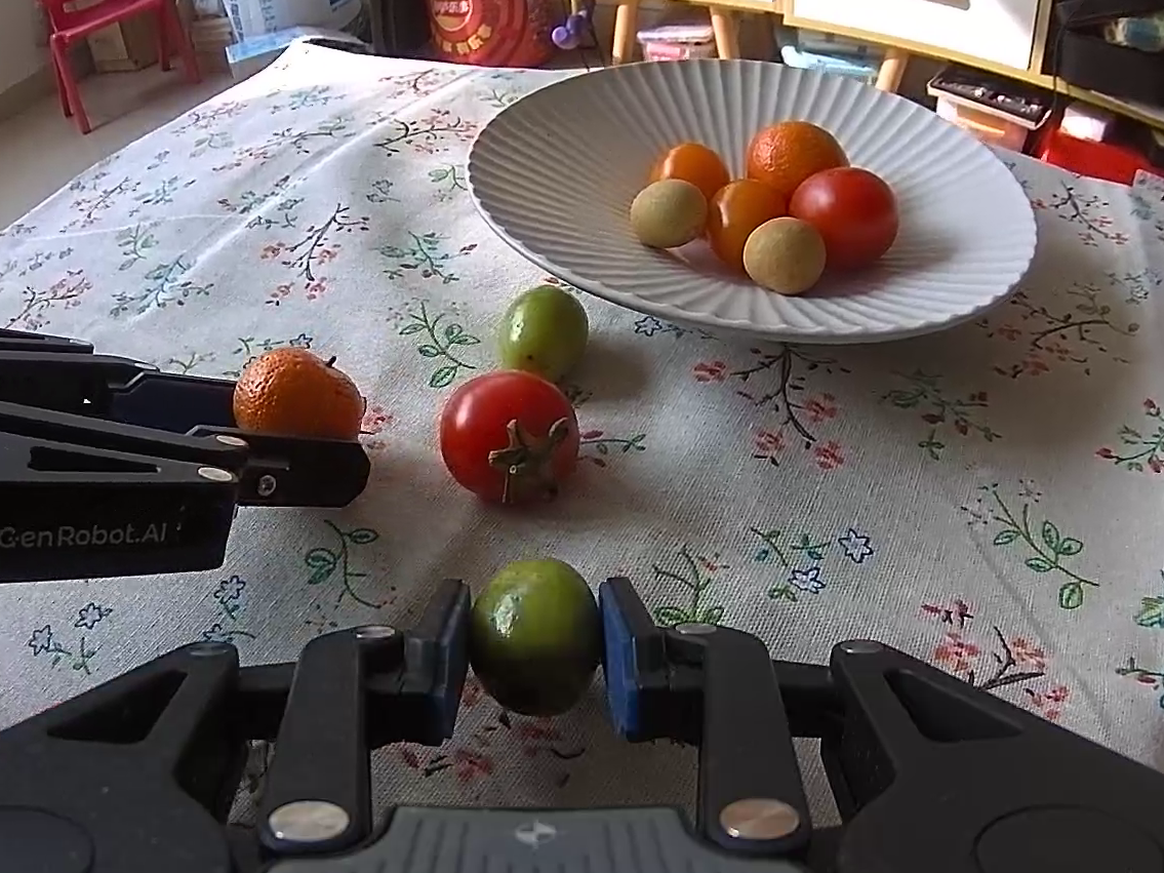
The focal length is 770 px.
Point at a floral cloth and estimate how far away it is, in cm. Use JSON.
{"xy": [1093, 499], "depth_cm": 17.0}
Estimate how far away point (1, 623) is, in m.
0.182
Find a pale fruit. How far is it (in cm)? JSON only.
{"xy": [786, 258], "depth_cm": 21.9}
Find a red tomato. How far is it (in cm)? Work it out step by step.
Pixel: (507, 424)
Opposite edges: (440, 437), (578, 437)
Size in the image = 578 - 440 = 138 px
Actual size: about 3.4 cm
Depth = focal length * actual size / size in the image = 770 * 3.4 / 138 = 19.0 cm
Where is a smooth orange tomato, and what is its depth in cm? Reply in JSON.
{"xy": [740, 206], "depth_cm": 24.3}
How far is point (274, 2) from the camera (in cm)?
133.9
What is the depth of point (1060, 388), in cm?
20.2
